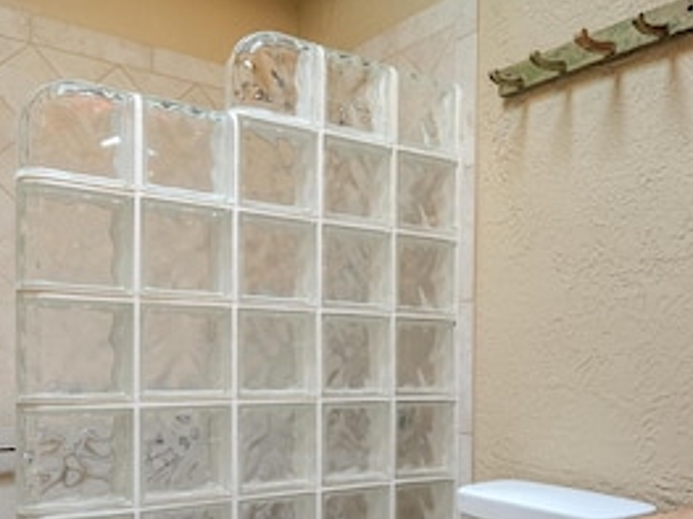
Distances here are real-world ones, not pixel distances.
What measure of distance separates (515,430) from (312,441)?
0.49 meters

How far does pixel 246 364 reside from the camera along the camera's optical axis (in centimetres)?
167

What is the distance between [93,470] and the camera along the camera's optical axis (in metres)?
1.46

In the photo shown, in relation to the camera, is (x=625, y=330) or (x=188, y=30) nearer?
(x=625, y=330)

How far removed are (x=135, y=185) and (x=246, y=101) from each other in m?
0.34

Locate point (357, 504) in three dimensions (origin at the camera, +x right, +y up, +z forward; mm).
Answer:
(27, -595, 1780)

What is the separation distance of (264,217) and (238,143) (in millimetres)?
160

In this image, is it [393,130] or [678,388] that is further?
[393,130]

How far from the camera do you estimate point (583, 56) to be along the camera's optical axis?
66.8 inches

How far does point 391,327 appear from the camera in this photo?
6.05ft

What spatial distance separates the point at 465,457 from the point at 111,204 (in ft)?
3.36

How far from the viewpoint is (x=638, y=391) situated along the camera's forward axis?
150cm

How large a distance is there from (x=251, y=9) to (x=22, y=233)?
1.51 meters

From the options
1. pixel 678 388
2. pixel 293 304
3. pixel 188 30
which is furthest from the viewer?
pixel 188 30

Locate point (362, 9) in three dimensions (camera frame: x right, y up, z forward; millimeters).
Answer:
(62, 752, 2484)

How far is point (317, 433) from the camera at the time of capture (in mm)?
1704

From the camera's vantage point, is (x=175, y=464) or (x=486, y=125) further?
(x=486, y=125)

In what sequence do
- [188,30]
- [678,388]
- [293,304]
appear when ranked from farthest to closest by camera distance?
[188,30] > [293,304] > [678,388]

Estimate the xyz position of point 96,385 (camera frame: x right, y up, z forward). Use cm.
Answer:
(-47, -25, 148)

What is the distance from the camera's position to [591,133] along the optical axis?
1.69 m

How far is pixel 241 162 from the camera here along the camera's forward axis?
1670mm

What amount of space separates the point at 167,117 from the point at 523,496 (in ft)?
3.42

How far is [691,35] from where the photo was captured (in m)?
1.51
